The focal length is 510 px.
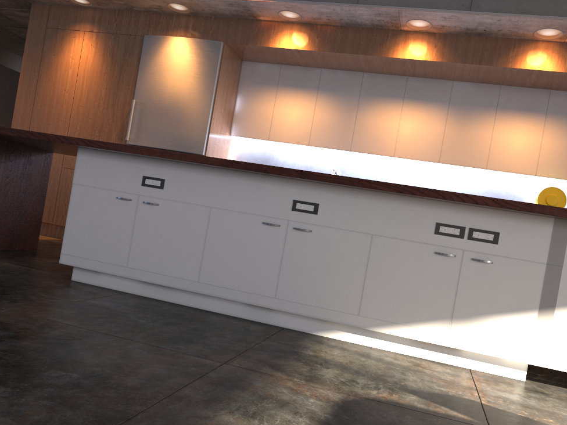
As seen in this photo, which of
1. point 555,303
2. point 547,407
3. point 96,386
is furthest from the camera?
point 555,303

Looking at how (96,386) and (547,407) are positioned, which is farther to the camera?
(547,407)

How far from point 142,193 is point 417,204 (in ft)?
5.80

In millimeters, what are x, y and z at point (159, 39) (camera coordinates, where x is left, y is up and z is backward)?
(1370, 1908, -5792)

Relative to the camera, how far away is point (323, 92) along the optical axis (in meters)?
5.87

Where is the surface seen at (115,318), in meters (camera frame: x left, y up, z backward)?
(0.88, -0.55, -2.70)

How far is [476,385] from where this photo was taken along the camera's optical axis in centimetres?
251

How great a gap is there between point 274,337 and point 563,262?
162cm

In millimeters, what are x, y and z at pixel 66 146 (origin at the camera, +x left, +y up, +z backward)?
(1515, 463, -3664)

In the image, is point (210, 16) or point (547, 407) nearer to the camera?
point (547, 407)

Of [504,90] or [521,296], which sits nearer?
[521,296]

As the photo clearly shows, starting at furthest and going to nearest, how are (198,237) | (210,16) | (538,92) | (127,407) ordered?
1. (210,16)
2. (538,92)
3. (198,237)
4. (127,407)

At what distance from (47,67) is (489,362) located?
5.80m

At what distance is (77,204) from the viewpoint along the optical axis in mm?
3544

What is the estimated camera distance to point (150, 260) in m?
3.37

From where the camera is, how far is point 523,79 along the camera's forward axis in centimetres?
507

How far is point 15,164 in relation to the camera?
4444 mm

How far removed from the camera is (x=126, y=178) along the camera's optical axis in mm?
3453

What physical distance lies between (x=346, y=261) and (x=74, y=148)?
2.20 meters

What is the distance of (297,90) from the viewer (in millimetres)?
5955

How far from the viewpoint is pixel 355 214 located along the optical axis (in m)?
3.02

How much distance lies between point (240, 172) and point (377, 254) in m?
0.99

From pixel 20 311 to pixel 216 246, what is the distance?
1.15 m
